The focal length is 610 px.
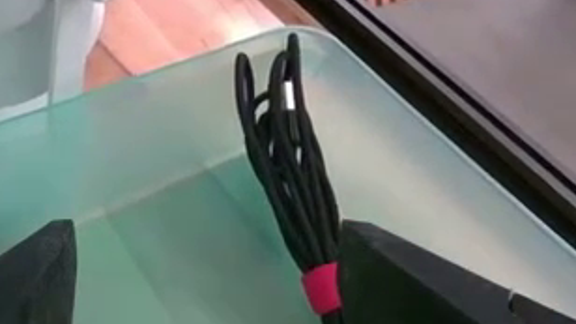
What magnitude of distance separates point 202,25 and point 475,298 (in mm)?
297

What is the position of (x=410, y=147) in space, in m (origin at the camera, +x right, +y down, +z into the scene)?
(0.060, -0.008, 0.329)

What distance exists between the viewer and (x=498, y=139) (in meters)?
0.325

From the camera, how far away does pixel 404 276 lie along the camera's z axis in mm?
90

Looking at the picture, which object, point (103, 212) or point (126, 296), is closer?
point (126, 296)

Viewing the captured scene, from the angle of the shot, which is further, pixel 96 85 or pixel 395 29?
pixel 395 29

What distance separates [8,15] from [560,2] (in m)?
2.344

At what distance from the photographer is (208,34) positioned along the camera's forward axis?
0.348m

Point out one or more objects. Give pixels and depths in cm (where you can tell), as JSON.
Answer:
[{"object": "green translucent bin", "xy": [126, 152], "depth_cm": 24.0}, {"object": "red tie", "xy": [322, 289]}]

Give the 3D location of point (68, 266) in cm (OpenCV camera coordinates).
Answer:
(-3.4, 1.6, 9.0)

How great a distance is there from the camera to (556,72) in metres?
1.967

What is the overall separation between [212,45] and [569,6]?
7.139 feet

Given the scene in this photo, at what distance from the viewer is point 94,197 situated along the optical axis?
0.245m

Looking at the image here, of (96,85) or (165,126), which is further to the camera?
(96,85)

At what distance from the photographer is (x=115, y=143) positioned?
23.1 cm

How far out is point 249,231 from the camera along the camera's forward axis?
0.267 metres

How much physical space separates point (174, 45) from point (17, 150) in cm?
15.4

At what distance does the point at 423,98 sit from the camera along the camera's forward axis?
1.128ft
